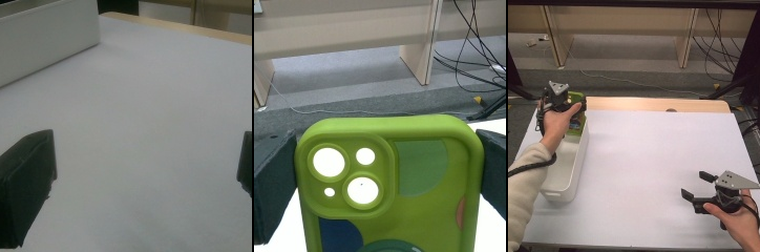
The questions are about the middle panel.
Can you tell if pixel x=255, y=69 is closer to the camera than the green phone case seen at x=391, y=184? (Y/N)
N
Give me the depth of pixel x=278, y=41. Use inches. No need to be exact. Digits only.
53
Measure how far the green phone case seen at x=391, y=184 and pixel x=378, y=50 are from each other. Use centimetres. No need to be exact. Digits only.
228
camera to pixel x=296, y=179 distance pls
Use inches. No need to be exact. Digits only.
4
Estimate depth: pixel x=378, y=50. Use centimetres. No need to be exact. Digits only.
224
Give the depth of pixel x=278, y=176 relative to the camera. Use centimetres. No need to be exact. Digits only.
7
